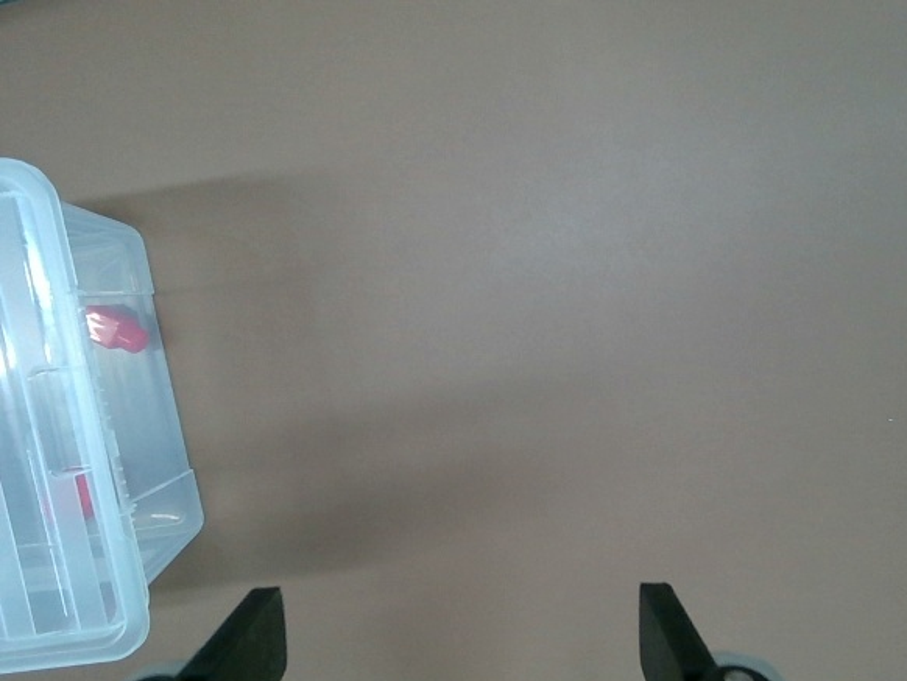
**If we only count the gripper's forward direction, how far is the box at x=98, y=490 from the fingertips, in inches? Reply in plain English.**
Depth-wise, along the approach, the box at x=98, y=490 lies in front of the fingers by 10.8 inches.

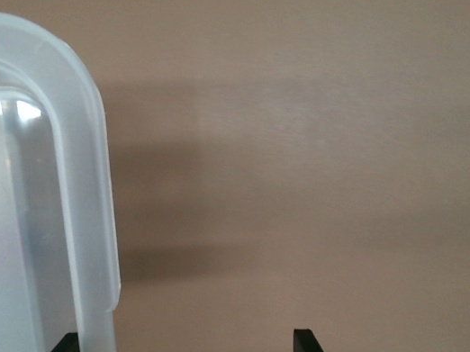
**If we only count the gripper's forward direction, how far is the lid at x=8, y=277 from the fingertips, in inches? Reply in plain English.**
Depth-wise, along the approach, the lid at x=8, y=277 lies in front of the fingers by 3.5 inches.

